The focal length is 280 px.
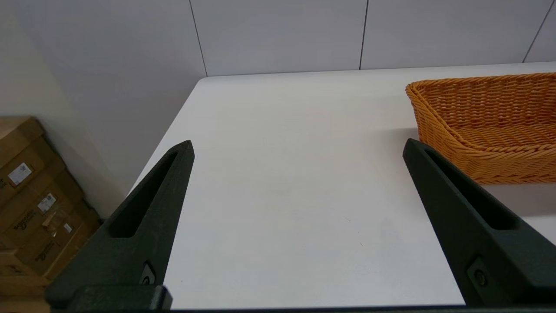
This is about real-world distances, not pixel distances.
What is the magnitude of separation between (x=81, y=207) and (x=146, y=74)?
63.0cm

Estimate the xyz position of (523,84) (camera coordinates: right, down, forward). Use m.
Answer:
(0.386, -0.121, 0.445)

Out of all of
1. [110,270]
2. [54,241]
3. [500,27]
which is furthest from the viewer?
[54,241]

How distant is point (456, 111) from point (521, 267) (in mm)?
475

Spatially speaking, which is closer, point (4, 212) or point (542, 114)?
point (542, 114)

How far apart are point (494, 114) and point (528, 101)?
0.174 ft

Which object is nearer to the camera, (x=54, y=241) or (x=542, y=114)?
(x=542, y=114)

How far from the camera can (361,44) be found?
2.158 feet

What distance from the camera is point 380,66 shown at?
693mm

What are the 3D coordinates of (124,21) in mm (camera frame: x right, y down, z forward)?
(-357, -313, 625)

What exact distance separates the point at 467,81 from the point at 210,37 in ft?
1.75

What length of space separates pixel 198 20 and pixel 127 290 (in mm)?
680

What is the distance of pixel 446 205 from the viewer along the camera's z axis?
93mm

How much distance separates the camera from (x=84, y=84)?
0.72 meters

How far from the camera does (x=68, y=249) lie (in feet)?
3.11

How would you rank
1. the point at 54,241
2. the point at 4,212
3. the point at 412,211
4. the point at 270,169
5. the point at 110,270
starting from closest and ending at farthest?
the point at 110,270
the point at 412,211
the point at 270,169
the point at 4,212
the point at 54,241

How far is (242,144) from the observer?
0.49 m

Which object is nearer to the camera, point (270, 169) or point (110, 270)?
point (110, 270)

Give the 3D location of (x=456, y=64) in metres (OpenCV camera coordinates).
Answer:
(0.432, -0.237, 0.689)

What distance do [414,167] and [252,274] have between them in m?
0.24

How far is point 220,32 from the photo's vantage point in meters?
0.64

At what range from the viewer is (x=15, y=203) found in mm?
771

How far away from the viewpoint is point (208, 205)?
0.39 meters
